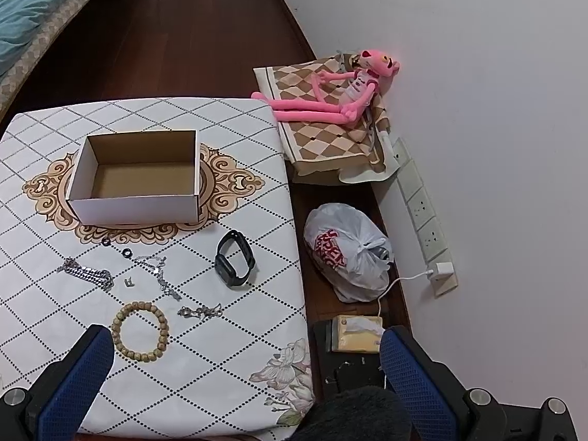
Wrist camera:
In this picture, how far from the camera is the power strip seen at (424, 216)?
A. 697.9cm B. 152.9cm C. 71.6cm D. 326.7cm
C
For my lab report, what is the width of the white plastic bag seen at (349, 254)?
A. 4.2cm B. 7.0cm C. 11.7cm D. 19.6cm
D
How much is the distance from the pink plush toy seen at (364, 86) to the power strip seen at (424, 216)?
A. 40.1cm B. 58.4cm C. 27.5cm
A
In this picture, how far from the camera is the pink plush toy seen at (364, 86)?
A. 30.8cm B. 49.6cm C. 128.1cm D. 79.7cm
D
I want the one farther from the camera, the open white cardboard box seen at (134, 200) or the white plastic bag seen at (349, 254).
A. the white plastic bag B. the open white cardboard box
A
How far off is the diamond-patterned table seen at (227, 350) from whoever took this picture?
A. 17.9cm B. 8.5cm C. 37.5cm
C
